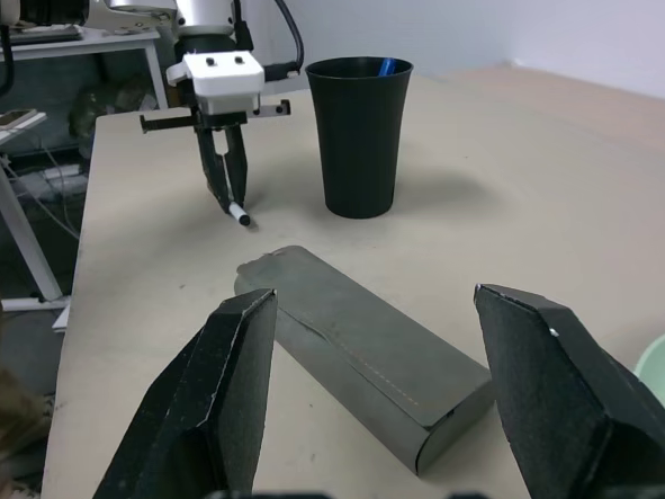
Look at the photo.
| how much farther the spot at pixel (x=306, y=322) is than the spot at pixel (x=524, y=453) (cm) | 14.1 |
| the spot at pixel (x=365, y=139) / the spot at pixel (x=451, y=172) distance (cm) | 14.0 |
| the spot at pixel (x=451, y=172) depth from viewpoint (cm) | 43.7 |
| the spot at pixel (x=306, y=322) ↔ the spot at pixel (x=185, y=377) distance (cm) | 15.4 |
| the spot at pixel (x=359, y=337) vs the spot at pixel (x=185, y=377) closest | spot at pixel (x=185, y=377) |
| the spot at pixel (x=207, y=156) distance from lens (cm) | 36.1 |
